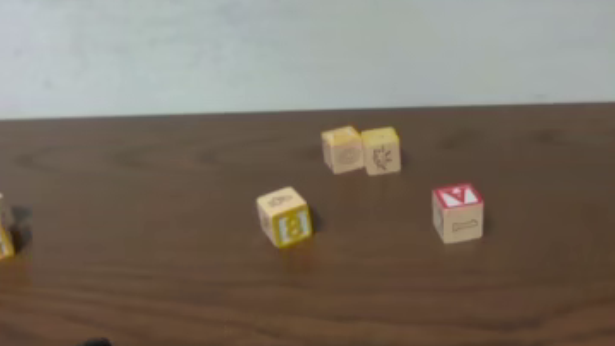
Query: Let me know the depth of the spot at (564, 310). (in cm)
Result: 31.4 cm.
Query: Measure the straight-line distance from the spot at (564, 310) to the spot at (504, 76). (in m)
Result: 0.310 m.
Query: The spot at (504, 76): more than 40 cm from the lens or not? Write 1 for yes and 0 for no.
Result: 1
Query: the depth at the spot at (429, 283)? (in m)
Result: 0.355 m.
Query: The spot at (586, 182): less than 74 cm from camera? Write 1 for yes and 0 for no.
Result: 1
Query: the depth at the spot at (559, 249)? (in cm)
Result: 36.1 cm.
